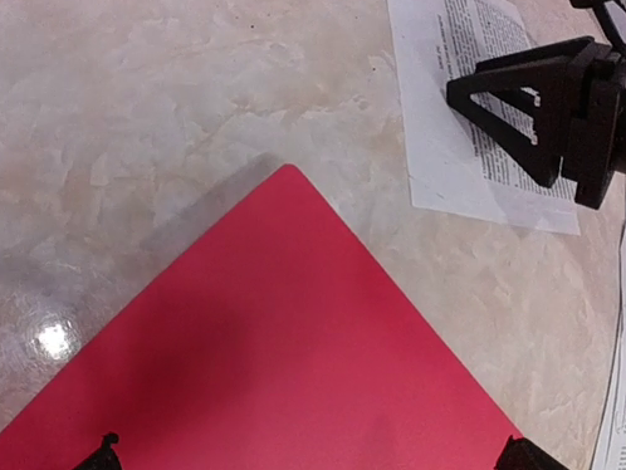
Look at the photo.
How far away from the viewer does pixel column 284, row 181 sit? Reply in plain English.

17.6cm or so.

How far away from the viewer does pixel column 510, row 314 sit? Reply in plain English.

22.7cm or so.

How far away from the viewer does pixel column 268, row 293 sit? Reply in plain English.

16.4cm or so.

